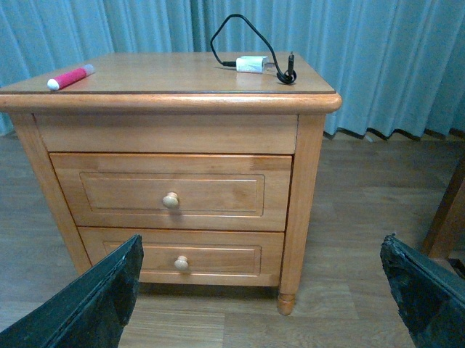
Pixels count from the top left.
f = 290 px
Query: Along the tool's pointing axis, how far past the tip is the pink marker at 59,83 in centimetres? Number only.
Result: 32.7
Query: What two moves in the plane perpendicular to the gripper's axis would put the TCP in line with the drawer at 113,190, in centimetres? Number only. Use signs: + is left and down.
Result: (20.3, 18.3)
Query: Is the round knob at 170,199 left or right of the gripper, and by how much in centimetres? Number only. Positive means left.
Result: 10.6
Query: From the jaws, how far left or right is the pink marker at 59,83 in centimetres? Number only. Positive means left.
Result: 24.7
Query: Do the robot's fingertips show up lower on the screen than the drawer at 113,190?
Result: Yes.
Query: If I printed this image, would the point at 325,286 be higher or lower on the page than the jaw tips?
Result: Lower.
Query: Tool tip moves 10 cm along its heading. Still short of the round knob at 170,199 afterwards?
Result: Yes.
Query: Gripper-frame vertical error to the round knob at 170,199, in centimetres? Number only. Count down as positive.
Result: 18.6
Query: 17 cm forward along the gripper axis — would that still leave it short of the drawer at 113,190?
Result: Yes.
